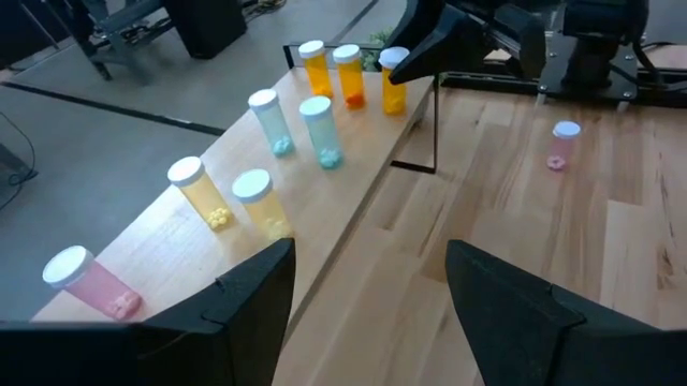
Operator: If this photo is mirrored horizontally, which side of the pink bottle near <75, 273> will the yellow bottle near <394, 54> be on, right or left?
Robot: Left.
Operator: If the yellow bottle near <394, 54> had been mistakenly moved to exactly where the pink bottle near <75, 273> is, which way would it need to go back in the image, right or left?
Robot: Right.
